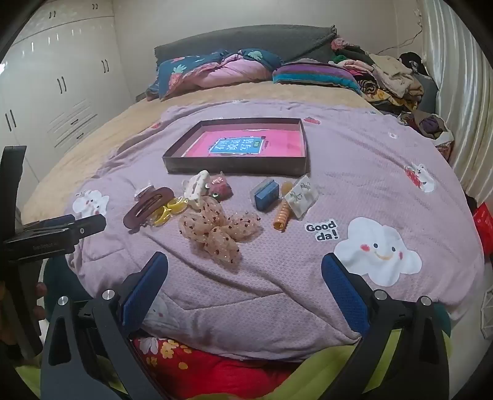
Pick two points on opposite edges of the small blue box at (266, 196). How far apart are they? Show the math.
Physical span ≈ 4.0 cm
Endpoints: (257, 185), (273, 203)
Span in pixels = √((273 - 257)² + (203 - 185)²) = 24 px
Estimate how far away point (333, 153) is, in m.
0.384
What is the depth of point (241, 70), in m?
1.161
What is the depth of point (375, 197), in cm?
27.3
